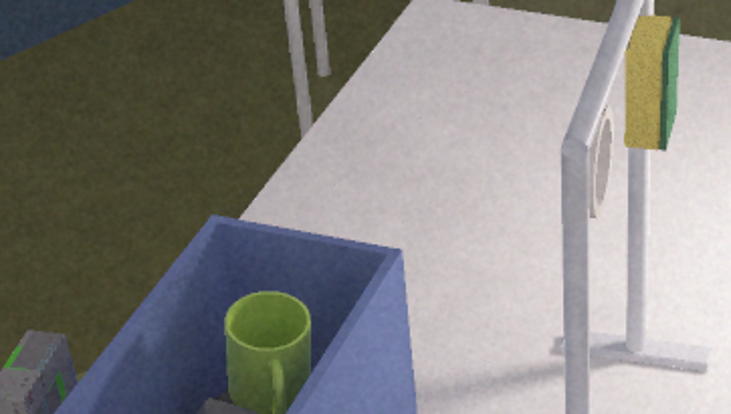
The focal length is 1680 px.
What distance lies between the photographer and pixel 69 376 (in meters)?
1.615

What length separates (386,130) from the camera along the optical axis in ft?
7.111

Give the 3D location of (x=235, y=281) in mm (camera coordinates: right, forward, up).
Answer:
(-129, 1697, -75)

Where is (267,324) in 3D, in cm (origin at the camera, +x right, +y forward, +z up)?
(-9.1, 158.5, -11.0)

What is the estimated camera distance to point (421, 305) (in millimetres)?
1874

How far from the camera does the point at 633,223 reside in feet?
5.457

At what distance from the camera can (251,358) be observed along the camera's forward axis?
1514mm

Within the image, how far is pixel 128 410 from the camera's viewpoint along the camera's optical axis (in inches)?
61.15

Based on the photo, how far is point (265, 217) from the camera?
2036mm

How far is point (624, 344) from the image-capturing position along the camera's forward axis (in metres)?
1.773

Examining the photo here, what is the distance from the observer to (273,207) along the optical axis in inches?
80.75

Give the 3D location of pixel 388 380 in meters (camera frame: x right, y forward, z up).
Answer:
(0.022, 1.624, -0.168)
